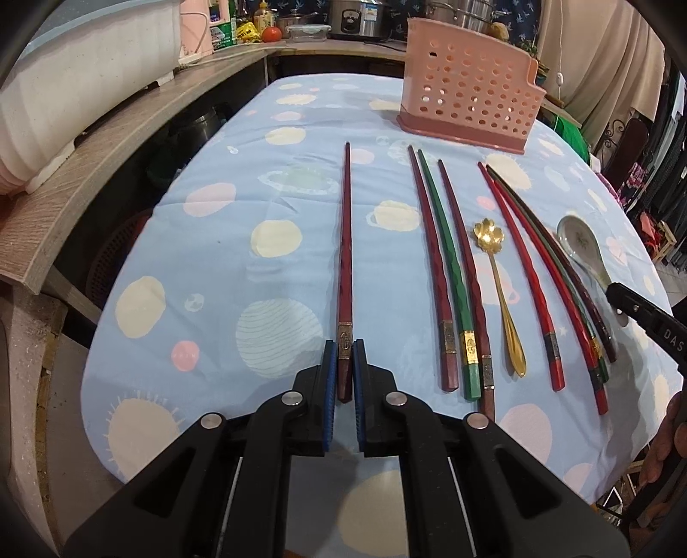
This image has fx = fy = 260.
Seen from the camera, the gold flower-bowled metal spoon at <511, 337> lies at a depth of 0.137 m.
Of the lacquered wooden chopsticks at <439, 277> and the perforated pink plastic utensil holder at <468, 107>, the camera is closer to the lacquered wooden chopsticks.
The surface at <255, 106> sits deeper in the scene than the surface at <377, 483>, by 0.225 m.
